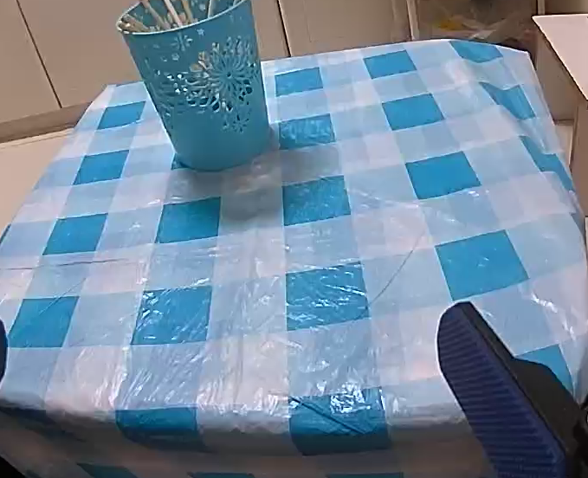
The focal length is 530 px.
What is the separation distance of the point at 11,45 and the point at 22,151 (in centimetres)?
32.3

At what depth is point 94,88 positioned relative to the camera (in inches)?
57.33

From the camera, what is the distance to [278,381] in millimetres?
246

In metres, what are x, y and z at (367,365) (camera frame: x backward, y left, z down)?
(-0.247, -0.036, 0.060)

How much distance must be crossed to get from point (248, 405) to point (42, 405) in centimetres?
11.2

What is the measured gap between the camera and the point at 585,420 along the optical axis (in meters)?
0.072

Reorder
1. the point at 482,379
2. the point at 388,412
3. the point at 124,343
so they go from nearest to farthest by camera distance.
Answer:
1. the point at 482,379
2. the point at 388,412
3. the point at 124,343

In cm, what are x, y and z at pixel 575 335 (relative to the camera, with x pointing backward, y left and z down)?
(-24.3, -14.4, 5.3)

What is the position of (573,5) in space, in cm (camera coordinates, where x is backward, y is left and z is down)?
(-105.3, -68.7, -51.8)

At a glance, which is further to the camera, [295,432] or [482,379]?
[295,432]

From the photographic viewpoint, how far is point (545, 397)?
0.260 ft

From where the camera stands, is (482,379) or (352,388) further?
(352,388)

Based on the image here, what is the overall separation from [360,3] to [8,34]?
3.281 ft

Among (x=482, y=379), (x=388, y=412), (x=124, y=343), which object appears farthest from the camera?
(x=124, y=343)

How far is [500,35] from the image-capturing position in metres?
1.162

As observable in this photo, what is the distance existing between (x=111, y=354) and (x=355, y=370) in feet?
0.422

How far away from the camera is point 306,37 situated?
1.365 metres

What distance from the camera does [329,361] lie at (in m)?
0.253

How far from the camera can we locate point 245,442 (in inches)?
9.21

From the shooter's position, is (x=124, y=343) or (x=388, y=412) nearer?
(x=388, y=412)

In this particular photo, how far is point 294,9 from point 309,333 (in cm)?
121.7

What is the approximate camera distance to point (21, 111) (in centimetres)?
148.3

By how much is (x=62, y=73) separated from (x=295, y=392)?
1.451 m
